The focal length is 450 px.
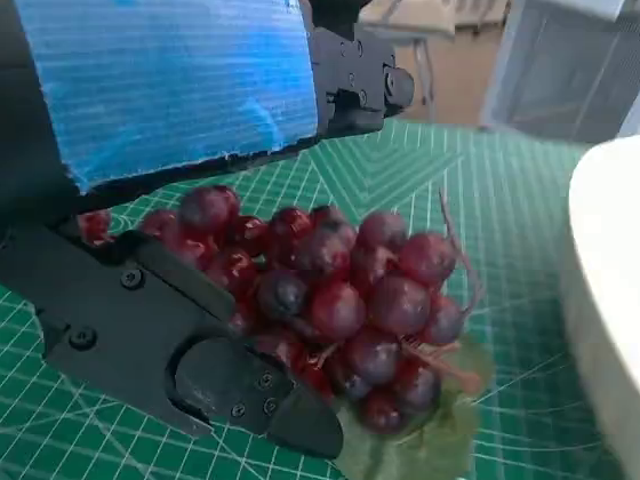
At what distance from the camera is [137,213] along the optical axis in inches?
9.63

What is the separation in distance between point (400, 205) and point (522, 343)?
10.7cm

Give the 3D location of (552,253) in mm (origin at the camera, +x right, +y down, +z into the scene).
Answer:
(127, 7, 242)

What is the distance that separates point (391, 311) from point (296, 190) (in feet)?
0.500

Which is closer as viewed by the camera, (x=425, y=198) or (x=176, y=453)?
(x=176, y=453)

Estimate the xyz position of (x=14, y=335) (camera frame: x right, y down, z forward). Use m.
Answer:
(-0.124, 0.039, 0.181)

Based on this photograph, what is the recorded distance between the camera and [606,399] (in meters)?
0.146

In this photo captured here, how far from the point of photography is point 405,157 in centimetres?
31.4

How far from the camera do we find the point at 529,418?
0.540 feet

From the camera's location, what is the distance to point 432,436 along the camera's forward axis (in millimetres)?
150

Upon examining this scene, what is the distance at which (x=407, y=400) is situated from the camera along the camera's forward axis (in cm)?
13.9

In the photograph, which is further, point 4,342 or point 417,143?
point 417,143

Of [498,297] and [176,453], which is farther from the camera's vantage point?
[498,297]

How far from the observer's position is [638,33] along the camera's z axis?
4.302 ft

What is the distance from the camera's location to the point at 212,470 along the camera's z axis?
0.145 m

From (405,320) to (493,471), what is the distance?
0.065m

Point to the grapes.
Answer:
(351, 302)

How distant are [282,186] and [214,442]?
0.160 m
